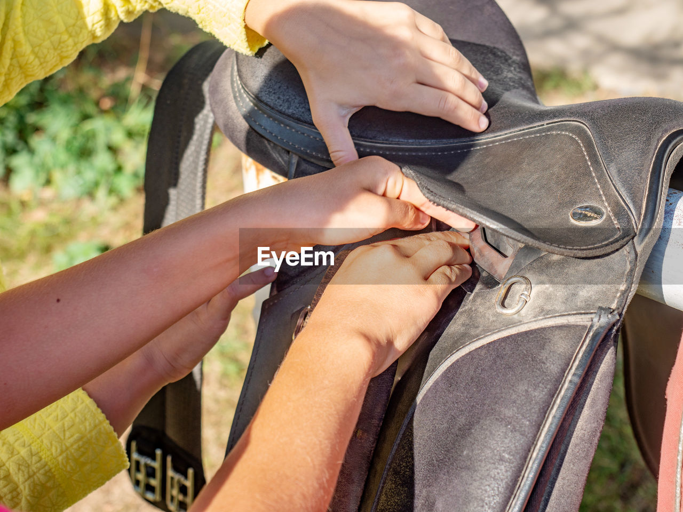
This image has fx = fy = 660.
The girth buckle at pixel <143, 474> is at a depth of 50 centimeters.
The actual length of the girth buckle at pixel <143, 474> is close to 5 centimeters.
